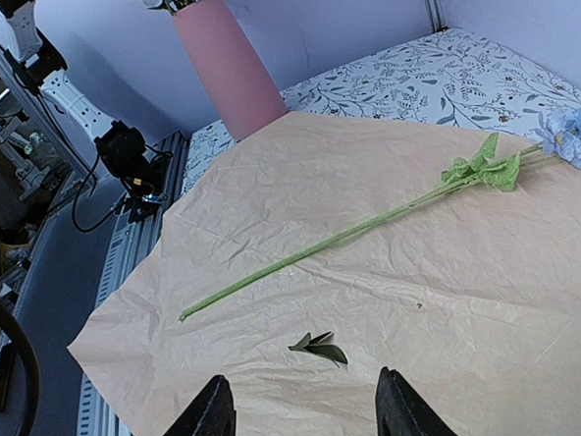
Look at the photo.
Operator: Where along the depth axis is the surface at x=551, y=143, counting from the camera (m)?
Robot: About 0.281 metres.
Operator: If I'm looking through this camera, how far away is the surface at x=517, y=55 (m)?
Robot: Its depth is about 0.486 metres.
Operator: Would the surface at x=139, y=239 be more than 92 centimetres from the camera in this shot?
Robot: no
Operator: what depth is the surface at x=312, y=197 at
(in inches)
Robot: Depth: 16.8 inches.
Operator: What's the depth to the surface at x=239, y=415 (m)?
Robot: Estimated at 0.236 metres.
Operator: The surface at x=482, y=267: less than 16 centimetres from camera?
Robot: no
